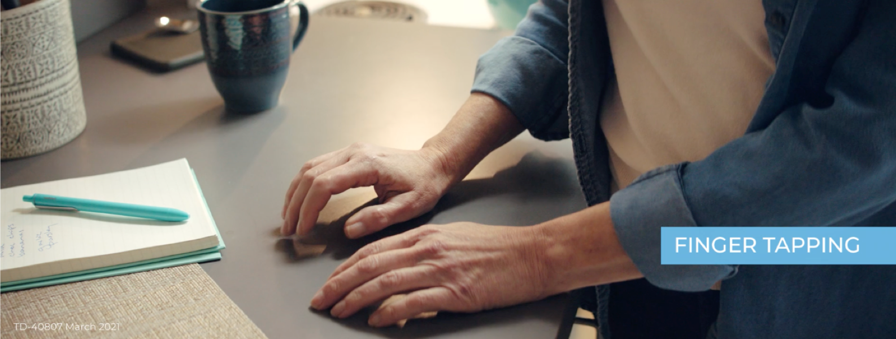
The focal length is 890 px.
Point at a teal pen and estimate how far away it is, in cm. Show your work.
Position in the image: (105, 207)
Endpoints: (21, 198), (188, 216)
Span in pixels = √((188 - 21)² + (216 - 198)²) = 168 px
Actual span ≈ 13.5 cm
Distance from the camera = focal length · actual span / span in pixels = 890 · 13.5 / 168 = 71.5 cm
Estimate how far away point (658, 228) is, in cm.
63.9
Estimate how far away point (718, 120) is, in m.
0.689
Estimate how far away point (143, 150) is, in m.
0.867
